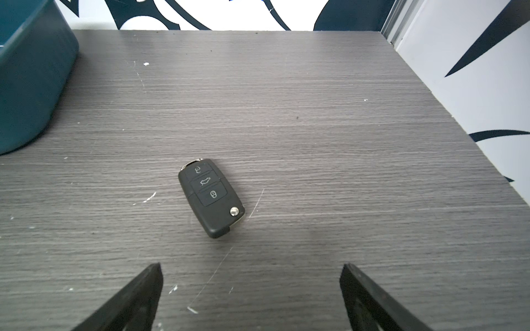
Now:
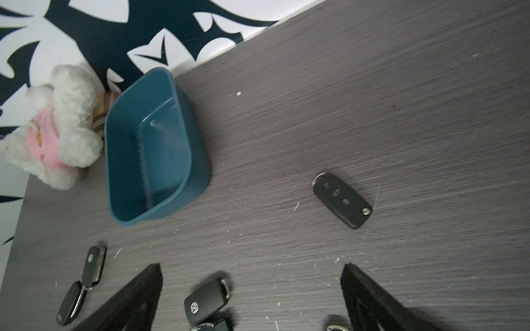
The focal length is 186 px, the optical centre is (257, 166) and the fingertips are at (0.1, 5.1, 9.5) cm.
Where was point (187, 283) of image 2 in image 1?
out of view
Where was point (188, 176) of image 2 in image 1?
out of view
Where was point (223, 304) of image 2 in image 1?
out of view
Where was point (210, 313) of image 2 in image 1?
out of view
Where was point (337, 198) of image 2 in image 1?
[204, 188]
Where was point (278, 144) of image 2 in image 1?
[164, 121]
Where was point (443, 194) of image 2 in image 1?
[327, 212]
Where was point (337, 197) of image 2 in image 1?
[204, 186]
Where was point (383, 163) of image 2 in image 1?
[273, 167]
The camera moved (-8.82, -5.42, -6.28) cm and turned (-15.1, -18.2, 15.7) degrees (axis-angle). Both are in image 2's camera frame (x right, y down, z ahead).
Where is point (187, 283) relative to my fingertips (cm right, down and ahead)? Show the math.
Match in image 1: out of view, so can't triangulate
Depth by eye ≈ 28.5 cm
Right of the camera ≈ -10.8 cm
Down from the camera ≈ 16.7 cm
From the fingertips = (right, down, depth) - fingertips = (-10.8, 16.7, 28.5) - (0.1, 5.1, 9.5) = (-10.9, 11.6, 19.0) cm
Between the fingers? no
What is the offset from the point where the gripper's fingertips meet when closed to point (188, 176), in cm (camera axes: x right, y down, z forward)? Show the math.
Match in image 1: out of view, so can't triangulate
Depth by eye ≈ 25.3 cm
Right of the camera = (x - centre x) × depth / focal length = (188 - 257) × 25.3 / 186 = -9.4 cm
Down from the camera = (y - centre y) × depth / focal length = (176 - 166) × 25.3 / 186 = 1.4 cm
From the fingertips = (right, down, depth) - fingertips = (-9.4, 1.4, 25.3) - (0.1, 5.1, 9.5) = (-9.5, -3.7, 15.8) cm
Between the fingers? no
